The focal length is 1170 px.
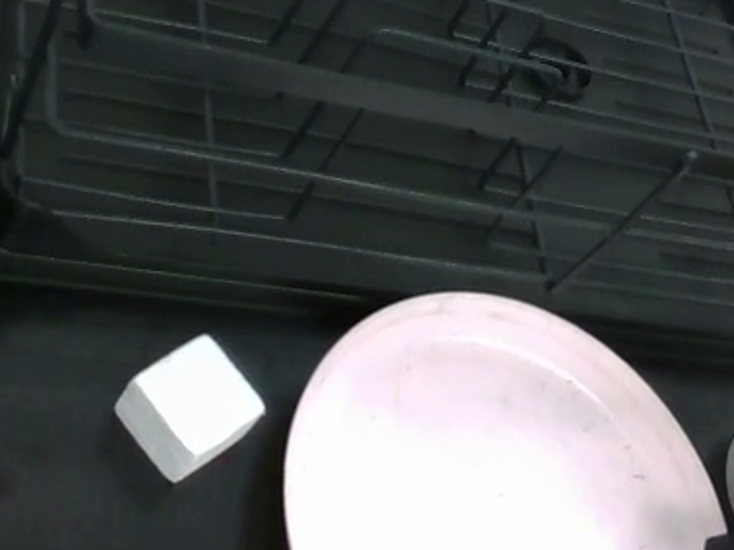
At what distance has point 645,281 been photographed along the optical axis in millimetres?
558

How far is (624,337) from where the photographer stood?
1.745 feet

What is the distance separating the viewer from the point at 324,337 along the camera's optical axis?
47.4cm

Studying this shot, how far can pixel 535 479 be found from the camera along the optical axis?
0.47m

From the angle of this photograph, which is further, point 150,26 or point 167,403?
point 150,26

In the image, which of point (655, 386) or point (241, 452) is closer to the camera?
point (241, 452)

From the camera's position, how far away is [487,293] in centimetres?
50.5

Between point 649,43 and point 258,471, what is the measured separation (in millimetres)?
377

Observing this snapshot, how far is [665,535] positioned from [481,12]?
0.30 m

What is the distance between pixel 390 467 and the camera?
44.6 cm

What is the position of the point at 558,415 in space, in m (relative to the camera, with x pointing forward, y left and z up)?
(0.494, -0.081, -0.060)

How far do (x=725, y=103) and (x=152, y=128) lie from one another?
35.6 centimetres

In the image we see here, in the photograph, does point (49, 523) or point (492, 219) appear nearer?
point (49, 523)

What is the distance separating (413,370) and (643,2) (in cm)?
34.1

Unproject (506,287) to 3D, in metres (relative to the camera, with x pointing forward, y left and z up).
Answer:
(0.510, -0.061, -0.006)

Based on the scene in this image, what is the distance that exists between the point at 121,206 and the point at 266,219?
0.06 m

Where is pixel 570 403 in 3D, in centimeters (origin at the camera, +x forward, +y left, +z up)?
(49.9, -8.7, -5.5)

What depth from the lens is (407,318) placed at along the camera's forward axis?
0.47 meters

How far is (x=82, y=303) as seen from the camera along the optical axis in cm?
43.9

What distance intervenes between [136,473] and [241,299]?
8.3 centimetres

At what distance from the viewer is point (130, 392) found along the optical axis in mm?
404
